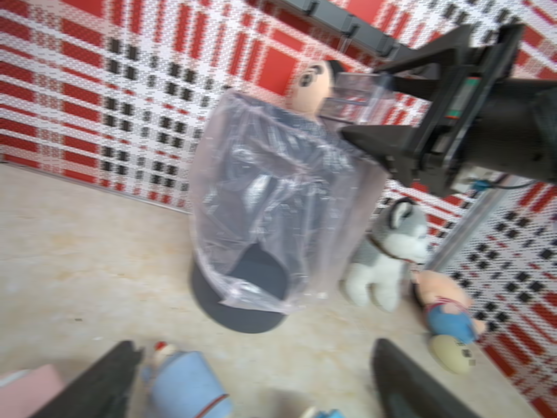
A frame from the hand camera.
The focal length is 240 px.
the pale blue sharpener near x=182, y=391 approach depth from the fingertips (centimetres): 6
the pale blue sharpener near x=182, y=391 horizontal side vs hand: left
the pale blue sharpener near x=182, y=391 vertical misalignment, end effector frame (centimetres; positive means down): 13
